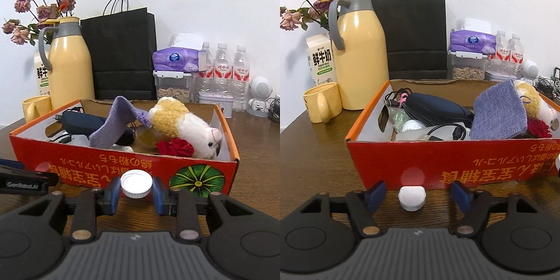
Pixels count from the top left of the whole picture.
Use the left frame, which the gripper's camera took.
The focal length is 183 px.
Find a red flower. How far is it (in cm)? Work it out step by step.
Location: (175, 147)
Opposite edges: (155, 144), (193, 149)
Apparent size = √((193 − 155)² + (149 − 144)²) = 38 px
Real size ≈ 5.3 cm
Depth = focal length × real size / apparent size = 183 × 5.3 / 38 = 25.5 cm
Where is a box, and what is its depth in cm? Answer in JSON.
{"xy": [136, 164], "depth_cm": 18.9}
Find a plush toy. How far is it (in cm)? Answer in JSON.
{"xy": [185, 123], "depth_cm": 24.8}
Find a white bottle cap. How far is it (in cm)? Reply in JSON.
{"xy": [136, 184], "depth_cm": 14.5}
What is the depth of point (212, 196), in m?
0.087
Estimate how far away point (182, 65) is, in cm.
45.6
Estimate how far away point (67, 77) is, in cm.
45.9
